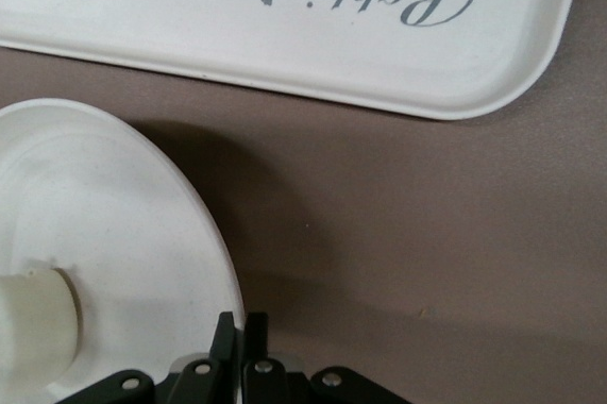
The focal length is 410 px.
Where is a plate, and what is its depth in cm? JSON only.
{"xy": [78, 249], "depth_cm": 22.1}
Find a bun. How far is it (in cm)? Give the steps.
Location: (17, 339)
Opposite edges: (5, 275), (28, 396)
Size in pixels = √((28 − 5)² + (396 − 275)²) = 123 px
Actual size ≈ 6.0 cm
Distance = focal length × actual size / size in pixels = 410 × 6.0 / 123 = 20.0 cm
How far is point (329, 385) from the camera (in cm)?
10.7
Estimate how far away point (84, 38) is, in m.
0.214
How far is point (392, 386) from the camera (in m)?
0.190
